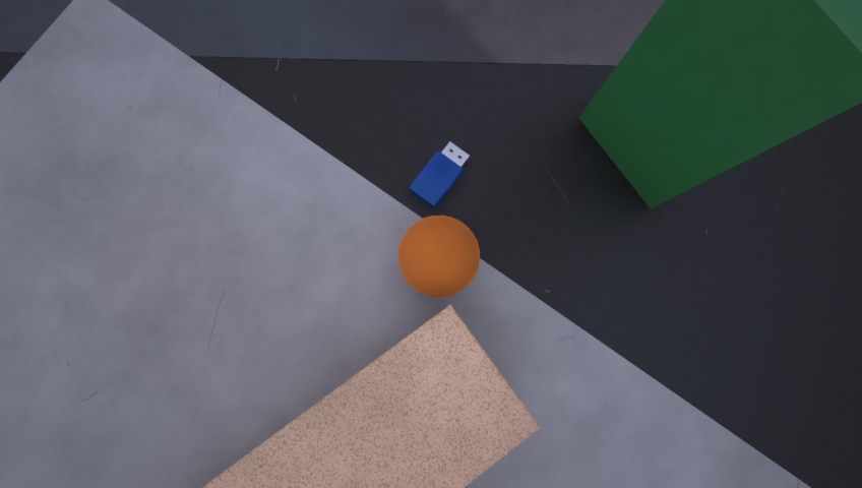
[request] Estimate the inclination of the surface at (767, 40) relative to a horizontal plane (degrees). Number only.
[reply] 90
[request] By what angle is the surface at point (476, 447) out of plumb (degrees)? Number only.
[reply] 90
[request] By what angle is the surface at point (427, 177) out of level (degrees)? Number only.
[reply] 1
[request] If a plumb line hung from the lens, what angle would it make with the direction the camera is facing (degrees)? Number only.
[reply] 9
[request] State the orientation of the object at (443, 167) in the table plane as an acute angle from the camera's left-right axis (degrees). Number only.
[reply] 53
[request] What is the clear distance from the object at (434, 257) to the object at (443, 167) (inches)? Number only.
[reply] 0.5
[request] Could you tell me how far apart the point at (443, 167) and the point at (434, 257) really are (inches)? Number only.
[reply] 2.6
